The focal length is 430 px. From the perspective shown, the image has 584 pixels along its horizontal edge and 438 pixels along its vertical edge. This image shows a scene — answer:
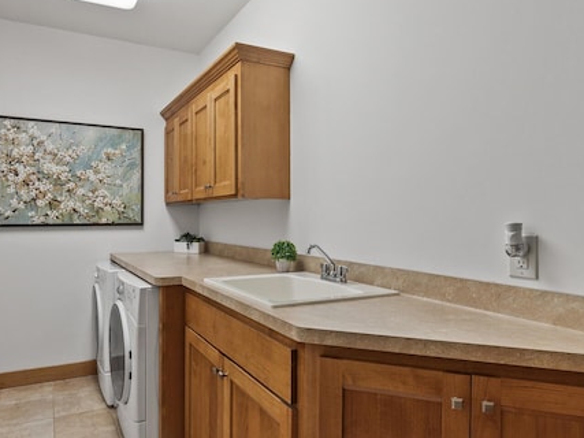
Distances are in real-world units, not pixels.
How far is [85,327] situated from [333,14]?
9.15ft

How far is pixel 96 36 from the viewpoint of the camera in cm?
324

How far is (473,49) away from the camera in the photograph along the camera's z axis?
149 centimetres

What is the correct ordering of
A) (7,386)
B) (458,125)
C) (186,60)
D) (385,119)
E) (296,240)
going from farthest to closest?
1. (186,60)
2. (7,386)
3. (296,240)
4. (385,119)
5. (458,125)

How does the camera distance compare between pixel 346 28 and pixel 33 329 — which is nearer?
pixel 346 28

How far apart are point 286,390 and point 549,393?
2.10ft

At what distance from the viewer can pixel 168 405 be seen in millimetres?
2075

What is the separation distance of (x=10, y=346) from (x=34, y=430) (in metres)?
0.85

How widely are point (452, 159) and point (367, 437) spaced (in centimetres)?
94

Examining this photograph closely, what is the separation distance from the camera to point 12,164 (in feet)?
9.56

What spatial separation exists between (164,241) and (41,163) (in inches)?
43.9

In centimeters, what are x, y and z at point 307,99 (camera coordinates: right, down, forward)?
(7, -64, 230)

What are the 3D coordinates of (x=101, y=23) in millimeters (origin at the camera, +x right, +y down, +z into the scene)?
(-1410, -1445, 3044)

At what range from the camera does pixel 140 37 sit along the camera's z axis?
3312mm

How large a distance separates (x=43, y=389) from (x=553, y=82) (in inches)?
133

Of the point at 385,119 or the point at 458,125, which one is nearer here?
the point at 458,125

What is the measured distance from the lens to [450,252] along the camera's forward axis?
1.58 metres

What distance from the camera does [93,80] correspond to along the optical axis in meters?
3.22

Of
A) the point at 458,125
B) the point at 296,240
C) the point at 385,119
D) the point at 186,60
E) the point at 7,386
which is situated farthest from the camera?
the point at 186,60

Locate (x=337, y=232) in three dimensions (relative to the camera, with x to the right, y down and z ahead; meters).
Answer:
(0.21, 0.06, 2.10)

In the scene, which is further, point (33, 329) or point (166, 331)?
point (33, 329)

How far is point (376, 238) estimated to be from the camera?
6.17ft

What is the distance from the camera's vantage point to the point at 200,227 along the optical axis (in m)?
3.67
